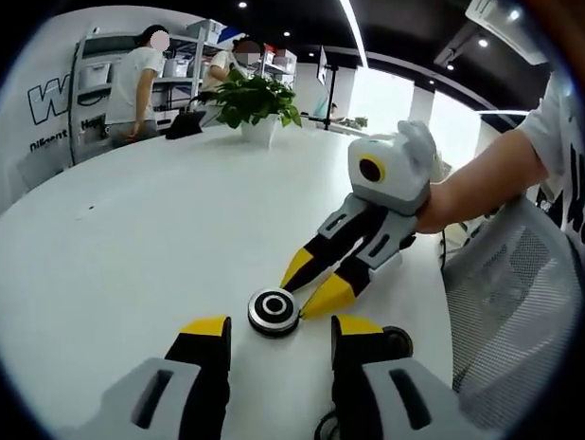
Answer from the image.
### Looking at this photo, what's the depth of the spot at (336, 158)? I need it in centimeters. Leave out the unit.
69.7

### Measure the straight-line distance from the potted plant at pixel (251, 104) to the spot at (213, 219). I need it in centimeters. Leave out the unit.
54.4

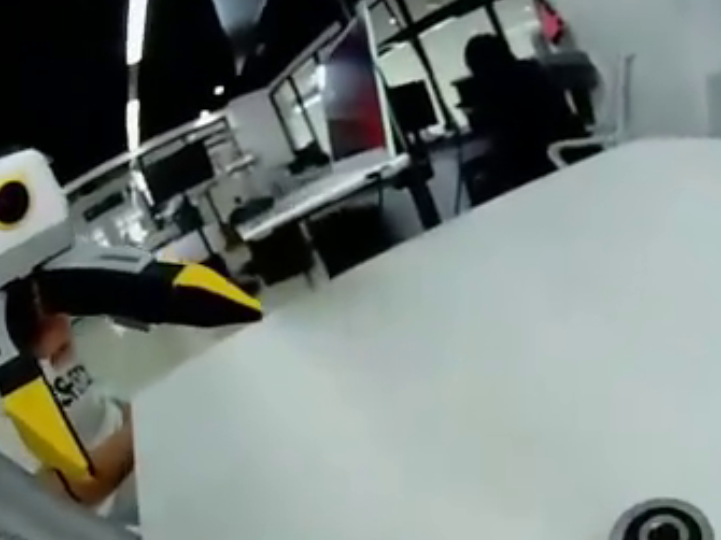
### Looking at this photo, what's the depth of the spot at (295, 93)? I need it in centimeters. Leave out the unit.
515.1

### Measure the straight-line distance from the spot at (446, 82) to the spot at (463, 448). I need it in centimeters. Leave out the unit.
423.0

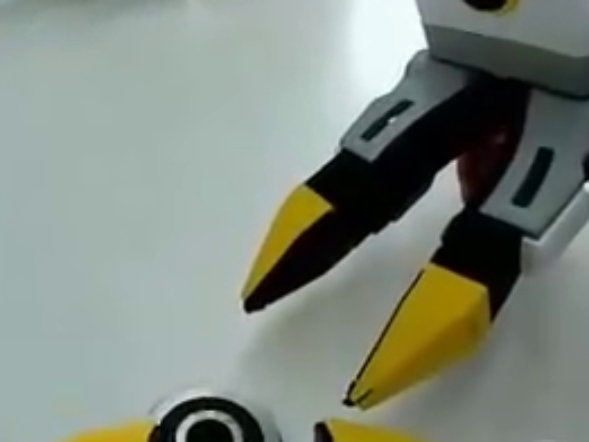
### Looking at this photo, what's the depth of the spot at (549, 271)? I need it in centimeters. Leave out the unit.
23.1

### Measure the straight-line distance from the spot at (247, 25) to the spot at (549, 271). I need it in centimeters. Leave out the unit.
41.7

